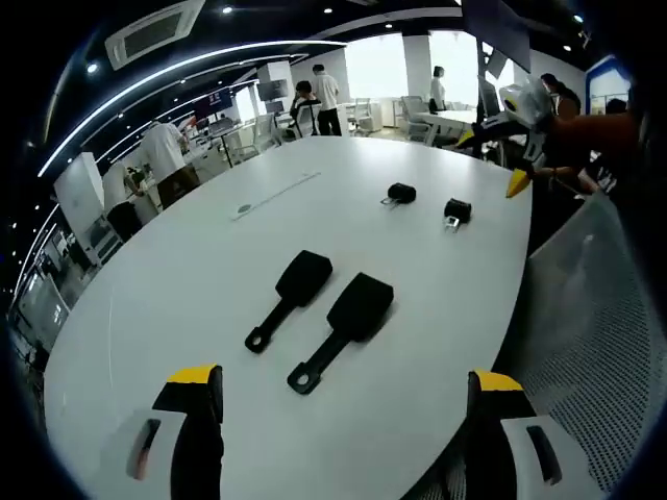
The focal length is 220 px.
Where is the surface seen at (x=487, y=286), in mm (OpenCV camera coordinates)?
(199, 30, 258)

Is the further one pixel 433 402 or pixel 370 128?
pixel 370 128

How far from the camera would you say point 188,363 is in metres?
0.23

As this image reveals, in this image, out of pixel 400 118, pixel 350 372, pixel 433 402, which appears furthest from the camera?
pixel 400 118

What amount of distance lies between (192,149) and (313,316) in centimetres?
362.4

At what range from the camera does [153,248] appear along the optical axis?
19.01 inches

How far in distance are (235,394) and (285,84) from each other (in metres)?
4.81

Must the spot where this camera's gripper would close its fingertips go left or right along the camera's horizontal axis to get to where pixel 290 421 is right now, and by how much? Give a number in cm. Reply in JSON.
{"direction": "left", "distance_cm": 5.8}

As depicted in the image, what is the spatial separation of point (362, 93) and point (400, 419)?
4.95 metres

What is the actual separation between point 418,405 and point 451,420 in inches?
1.58

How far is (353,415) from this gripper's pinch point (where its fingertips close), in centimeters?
11.1

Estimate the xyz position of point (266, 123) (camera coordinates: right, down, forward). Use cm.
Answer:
(-100.1, -185.8, 233.0)

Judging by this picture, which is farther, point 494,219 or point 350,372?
point 494,219

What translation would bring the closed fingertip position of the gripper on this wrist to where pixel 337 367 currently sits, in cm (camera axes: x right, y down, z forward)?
(-1.0, 5.2, 10.6)

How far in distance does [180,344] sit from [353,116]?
176.09 inches

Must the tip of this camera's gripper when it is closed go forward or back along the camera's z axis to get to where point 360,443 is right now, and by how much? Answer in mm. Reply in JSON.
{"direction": "forward", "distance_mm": 44}

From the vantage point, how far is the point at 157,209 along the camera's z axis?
6.602 ft

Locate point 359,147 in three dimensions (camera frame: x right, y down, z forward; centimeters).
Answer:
(6.0, -43.3, 72.8)

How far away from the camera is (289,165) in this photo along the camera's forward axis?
692mm

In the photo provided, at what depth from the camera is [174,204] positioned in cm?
71.0

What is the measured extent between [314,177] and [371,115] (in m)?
4.09

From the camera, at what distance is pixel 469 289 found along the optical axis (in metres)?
0.26

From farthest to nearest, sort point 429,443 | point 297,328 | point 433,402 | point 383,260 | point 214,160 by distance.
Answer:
point 214,160 → point 383,260 → point 297,328 → point 433,402 → point 429,443

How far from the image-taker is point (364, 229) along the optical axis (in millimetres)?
377

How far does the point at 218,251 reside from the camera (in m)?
0.40

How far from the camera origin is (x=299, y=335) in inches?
10.01

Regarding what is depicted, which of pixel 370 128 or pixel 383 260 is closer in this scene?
pixel 383 260
